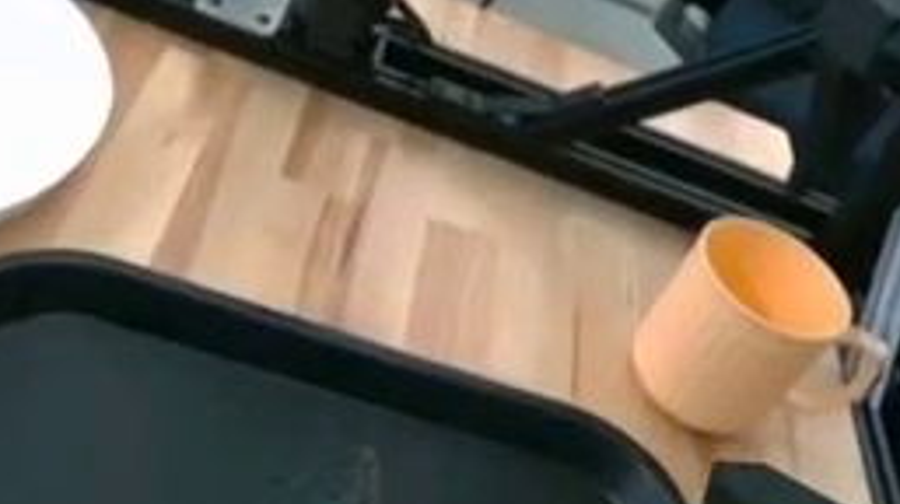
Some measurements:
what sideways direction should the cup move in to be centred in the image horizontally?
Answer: left
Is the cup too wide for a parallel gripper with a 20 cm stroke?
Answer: no
